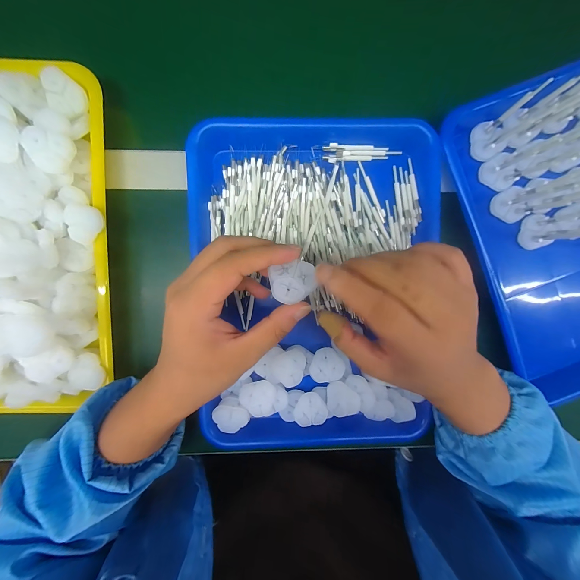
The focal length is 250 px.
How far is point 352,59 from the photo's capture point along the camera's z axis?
65.1 centimetres

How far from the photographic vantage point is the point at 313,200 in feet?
0.838

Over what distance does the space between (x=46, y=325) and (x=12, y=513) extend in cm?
15.5

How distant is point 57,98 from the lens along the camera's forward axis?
0.234 meters

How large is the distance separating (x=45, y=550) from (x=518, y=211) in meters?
0.535

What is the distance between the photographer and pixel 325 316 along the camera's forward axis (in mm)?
196

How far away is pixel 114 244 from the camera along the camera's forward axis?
26.1 centimetres

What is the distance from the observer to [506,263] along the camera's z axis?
28.6cm

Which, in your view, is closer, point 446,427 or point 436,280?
point 436,280

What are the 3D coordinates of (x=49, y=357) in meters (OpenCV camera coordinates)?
(-0.223, 0.063, 0.231)

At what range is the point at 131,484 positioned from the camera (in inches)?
7.99

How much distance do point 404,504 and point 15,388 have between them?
40.9cm

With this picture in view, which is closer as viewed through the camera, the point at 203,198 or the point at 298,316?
the point at 298,316

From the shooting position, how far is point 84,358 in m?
0.249

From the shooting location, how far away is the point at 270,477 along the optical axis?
0.299 metres

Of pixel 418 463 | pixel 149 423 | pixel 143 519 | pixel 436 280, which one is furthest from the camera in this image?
pixel 418 463

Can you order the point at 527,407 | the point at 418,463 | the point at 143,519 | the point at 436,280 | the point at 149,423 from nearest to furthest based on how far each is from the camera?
the point at 436,280 < the point at 149,423 < the point at 527,407 < the point at 143,519 < the point at 418,463

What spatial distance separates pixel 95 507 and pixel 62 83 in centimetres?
36.4

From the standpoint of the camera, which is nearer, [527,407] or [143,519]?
[527,407]

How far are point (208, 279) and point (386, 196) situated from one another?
21.6 centimetres

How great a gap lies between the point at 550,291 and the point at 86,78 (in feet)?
1.751

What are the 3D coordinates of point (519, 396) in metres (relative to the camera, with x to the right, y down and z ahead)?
(0.206, 0.096, 0.222)

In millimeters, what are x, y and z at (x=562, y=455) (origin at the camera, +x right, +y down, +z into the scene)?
(232, 141, 211)
